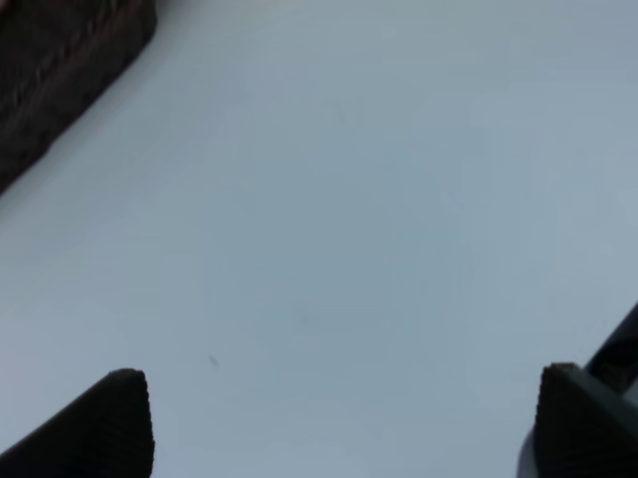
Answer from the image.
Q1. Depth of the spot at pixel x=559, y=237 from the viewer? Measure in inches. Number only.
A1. 16

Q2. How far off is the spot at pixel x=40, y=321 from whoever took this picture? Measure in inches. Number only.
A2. 17

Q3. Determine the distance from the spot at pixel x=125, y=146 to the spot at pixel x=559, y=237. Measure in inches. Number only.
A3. 12

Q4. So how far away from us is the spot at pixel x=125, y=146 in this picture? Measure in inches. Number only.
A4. 18

